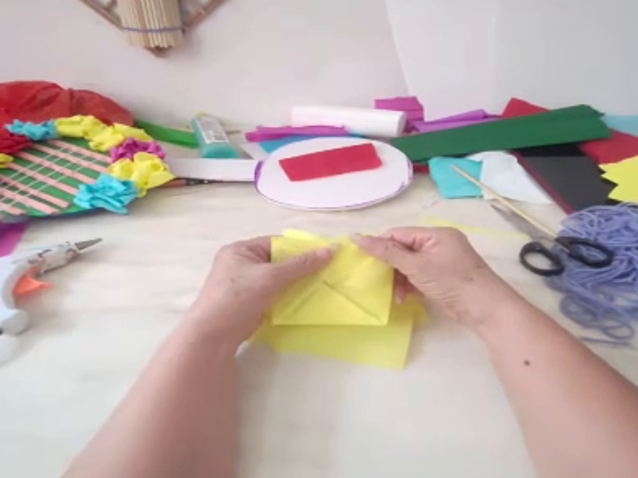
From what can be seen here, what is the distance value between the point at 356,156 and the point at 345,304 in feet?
1.082

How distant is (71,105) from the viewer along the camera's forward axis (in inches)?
28.11

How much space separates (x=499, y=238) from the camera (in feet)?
1.613

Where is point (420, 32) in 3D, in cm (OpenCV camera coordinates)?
(13.4, -36.3, 66.9)

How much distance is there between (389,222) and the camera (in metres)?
0.535

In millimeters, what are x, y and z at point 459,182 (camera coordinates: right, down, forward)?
(161, -85, 583)

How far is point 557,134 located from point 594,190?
13.2 centimetres

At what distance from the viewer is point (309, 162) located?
2.029ft

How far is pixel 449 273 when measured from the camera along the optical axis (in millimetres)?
336

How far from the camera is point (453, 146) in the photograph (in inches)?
25.81

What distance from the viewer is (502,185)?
0.570 meters

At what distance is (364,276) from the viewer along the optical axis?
363 mm

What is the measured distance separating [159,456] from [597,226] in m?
0.436

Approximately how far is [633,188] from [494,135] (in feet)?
0.616

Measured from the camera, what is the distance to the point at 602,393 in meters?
0.262

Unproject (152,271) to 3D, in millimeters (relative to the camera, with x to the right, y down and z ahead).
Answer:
(-153, 40, 470)
